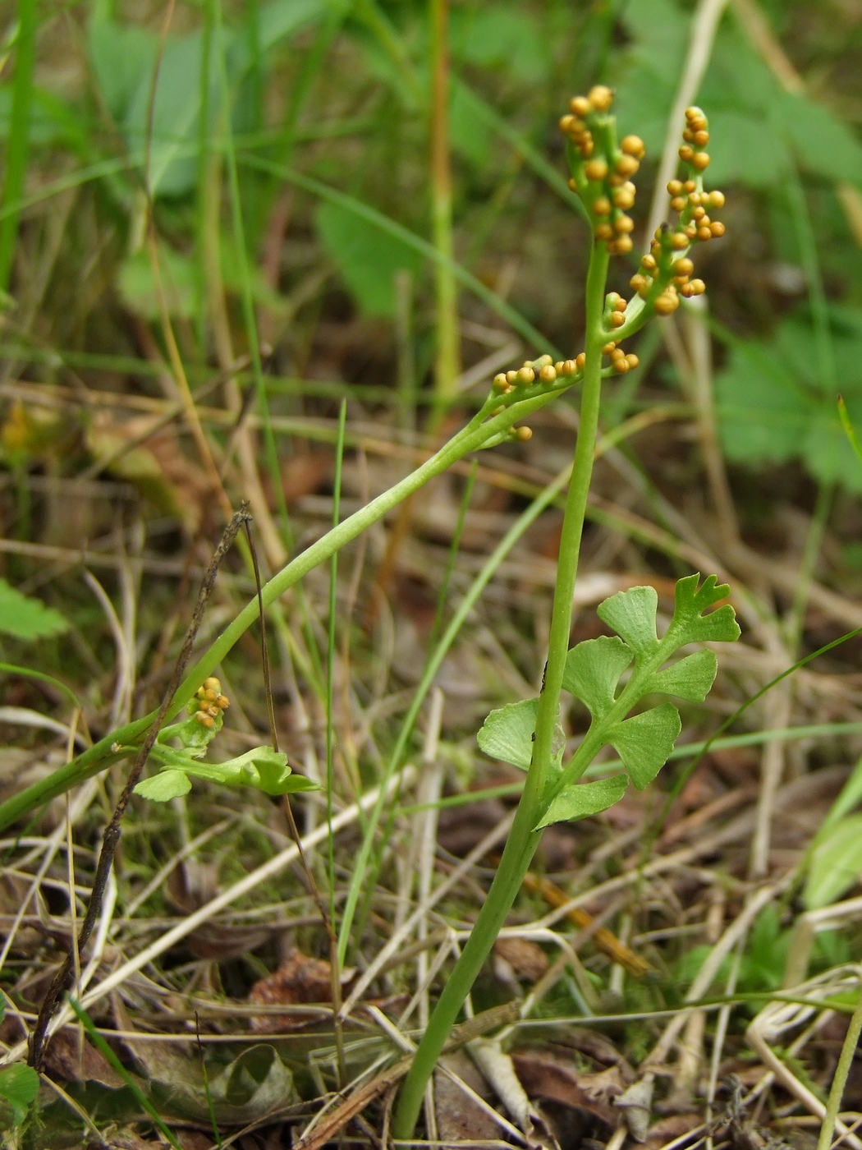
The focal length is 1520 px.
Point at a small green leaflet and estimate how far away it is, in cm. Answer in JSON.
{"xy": [618, 697], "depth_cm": 15.4}
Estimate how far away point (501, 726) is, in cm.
14.3
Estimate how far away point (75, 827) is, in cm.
19.1
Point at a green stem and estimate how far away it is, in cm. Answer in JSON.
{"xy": [543, 733], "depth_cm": 13.9}
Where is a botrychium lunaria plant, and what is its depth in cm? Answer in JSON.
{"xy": [635, 609], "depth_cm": 14.6}
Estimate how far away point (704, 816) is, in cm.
22.5
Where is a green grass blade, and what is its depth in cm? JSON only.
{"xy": [331, 652], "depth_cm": 15.4}
